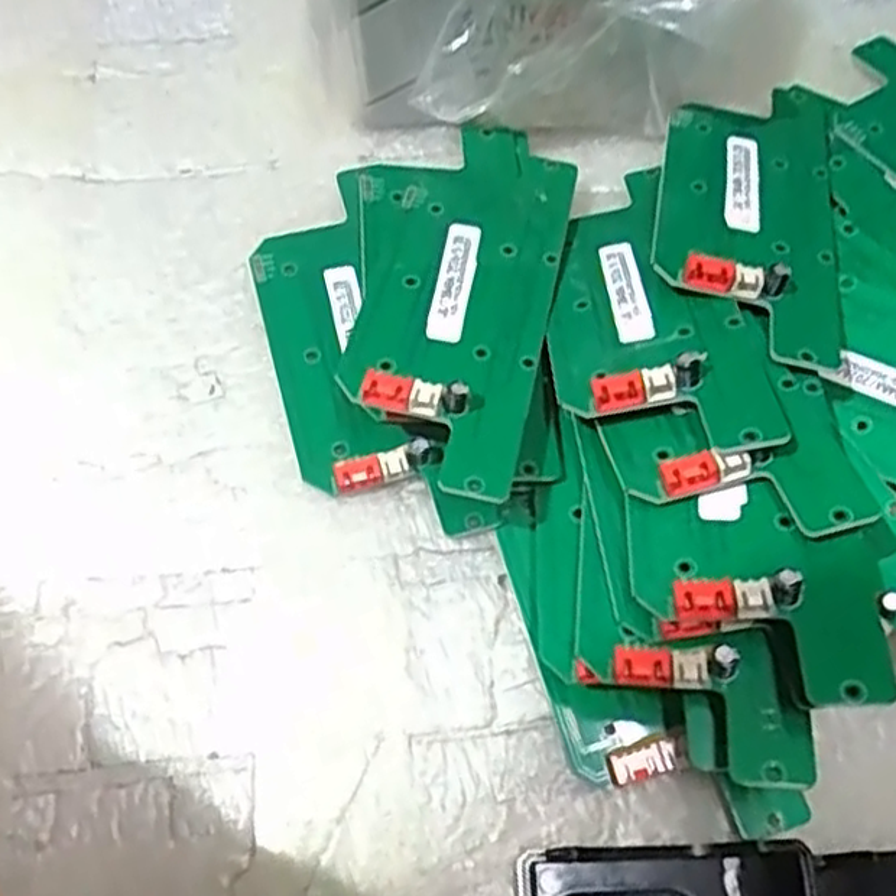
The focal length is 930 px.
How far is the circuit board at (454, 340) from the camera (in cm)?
28.2
